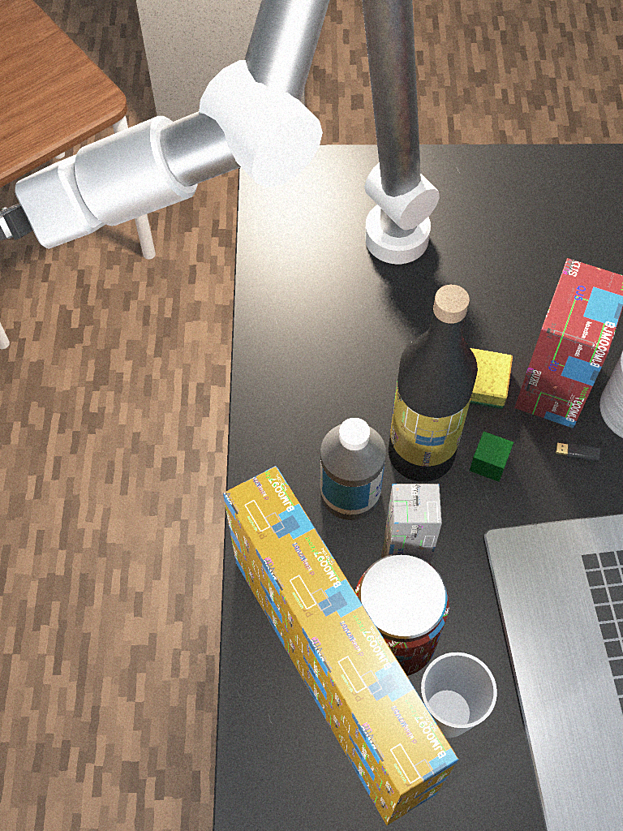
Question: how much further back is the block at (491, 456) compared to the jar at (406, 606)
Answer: 0.180 m

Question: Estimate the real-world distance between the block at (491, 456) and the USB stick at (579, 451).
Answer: 0.110 m

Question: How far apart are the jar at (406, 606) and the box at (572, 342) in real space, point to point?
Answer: 0.323 m

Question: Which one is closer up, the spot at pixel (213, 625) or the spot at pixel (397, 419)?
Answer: The spot at pixel (397, 419)

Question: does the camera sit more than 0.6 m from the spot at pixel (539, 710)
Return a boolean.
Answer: True

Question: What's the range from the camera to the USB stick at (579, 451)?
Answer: 1.178 m

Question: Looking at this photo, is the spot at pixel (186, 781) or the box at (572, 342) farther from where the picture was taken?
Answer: The spot at pixel (186, 781)

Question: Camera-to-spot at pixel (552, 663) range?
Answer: 1.061 m

